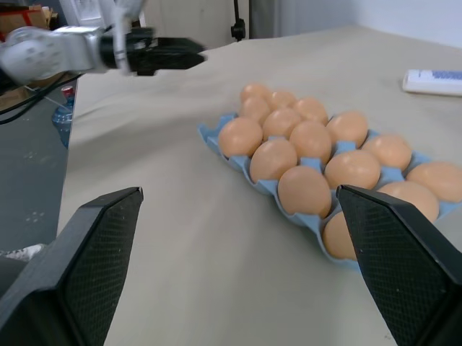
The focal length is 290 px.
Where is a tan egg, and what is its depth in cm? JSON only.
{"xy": [304, 192], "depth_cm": 23.9}
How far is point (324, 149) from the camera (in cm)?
28.8
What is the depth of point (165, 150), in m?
0.37
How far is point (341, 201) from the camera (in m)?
0.10
